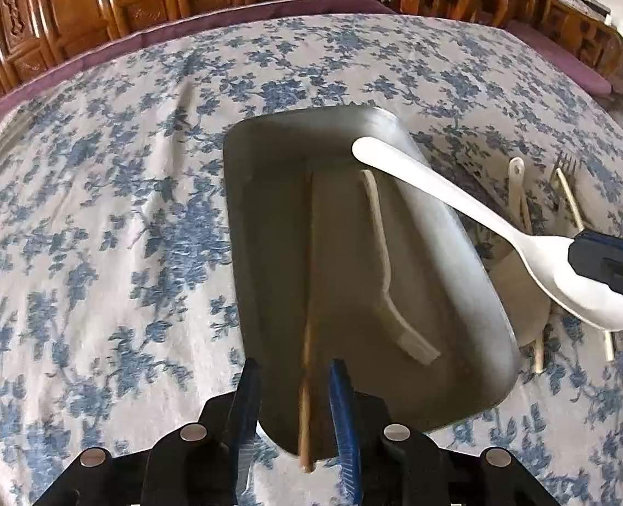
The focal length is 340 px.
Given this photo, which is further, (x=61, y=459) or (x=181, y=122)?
(x=181, y=122)

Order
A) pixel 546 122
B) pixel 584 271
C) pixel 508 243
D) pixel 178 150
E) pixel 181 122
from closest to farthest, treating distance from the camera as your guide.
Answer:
pixel 584 271, pixel 508 243, pixel 178 150, pixel 181 122, pixel 546 122

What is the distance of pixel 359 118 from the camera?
0.762 feet

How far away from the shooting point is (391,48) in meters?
0.418

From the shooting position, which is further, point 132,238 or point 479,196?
point 479,196

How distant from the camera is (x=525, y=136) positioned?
0.313 metres

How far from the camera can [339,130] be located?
0.240 meters

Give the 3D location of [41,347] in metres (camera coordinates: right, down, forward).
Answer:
(-0.198, 0.064, 0.182)

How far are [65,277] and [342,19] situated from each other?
0.567 meters

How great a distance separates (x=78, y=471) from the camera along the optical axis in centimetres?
5.2

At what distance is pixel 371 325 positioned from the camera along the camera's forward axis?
0.644 ft

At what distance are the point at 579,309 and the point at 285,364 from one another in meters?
0.156

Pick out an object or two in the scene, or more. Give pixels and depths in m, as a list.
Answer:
- steel tray [275,197]: 0.248 m
- large white spoon [464,201]: 0.139 m
- wooden chopstick [308,344]: 0.187 m

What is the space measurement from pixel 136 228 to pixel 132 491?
21.6 centimetres

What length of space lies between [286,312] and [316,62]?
331mm

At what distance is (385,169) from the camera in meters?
0.154

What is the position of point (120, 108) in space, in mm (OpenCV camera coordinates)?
(-232, -186, 343)

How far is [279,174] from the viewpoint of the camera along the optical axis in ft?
0.835
